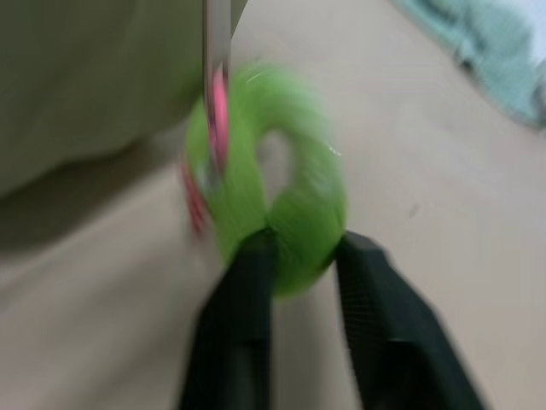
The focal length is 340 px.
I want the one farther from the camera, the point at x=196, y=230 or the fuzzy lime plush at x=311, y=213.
The point at x=196, y=230.
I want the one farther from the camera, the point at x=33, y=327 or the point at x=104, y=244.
The point at x=104, y=244.
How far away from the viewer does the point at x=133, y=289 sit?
About 11.2 cm.
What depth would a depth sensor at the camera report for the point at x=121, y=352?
About 10.1 cm.
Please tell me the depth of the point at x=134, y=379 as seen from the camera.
About 9.8 cm.
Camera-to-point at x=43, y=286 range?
About 10.3 cm.
